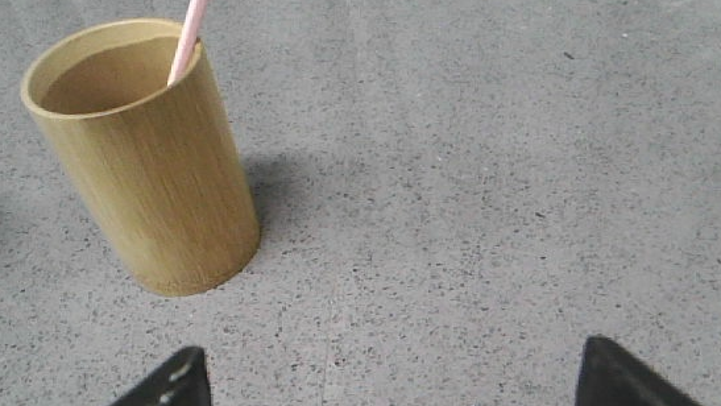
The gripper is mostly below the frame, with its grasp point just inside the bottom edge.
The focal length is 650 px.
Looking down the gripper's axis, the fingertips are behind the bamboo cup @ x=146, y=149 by 7 in.
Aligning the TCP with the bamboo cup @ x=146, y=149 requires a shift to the left.
